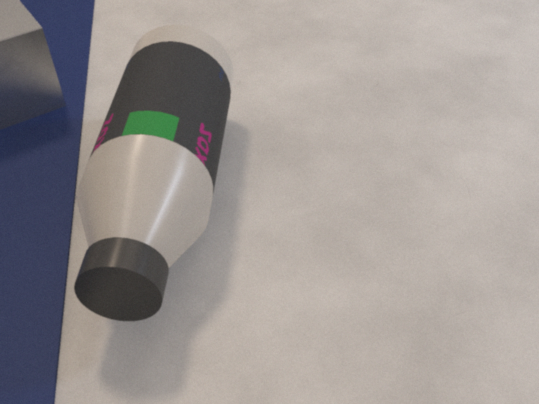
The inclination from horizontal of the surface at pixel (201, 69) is 37°.
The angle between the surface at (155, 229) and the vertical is 41°.
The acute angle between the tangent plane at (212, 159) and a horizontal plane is 79°.
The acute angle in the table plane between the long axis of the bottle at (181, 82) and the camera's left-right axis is 86°.
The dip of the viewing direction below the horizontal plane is 44°.
